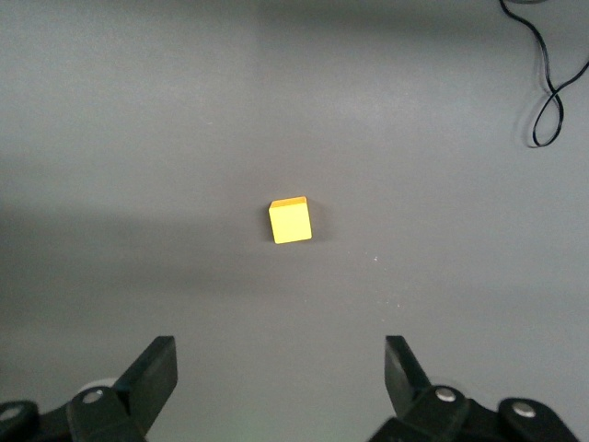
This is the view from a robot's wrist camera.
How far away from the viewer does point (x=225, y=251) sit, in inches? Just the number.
21.1

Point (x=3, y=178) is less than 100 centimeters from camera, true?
yes

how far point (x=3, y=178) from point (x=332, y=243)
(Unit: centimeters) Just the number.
48.7

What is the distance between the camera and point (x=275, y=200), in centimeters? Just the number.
51.8

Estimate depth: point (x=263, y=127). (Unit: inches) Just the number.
19.4

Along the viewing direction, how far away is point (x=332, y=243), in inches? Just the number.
21.0

